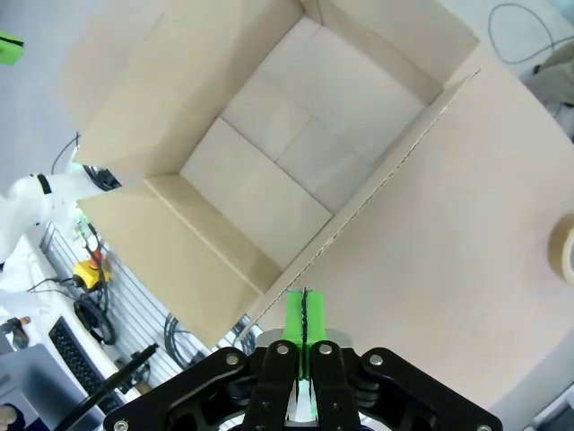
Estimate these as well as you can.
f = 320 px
| range the box @ <269, 152> to the tape roll @ <566, 246> | 490 millimetres |
| viewer distance to the tape roll @ <566, 246> | 359 millimetres |
| sensor-to-tabletop @ <448, 268> distance | 459 millimetres |
| distance from camera to the box @ <269, 152> | 500 millimetres |
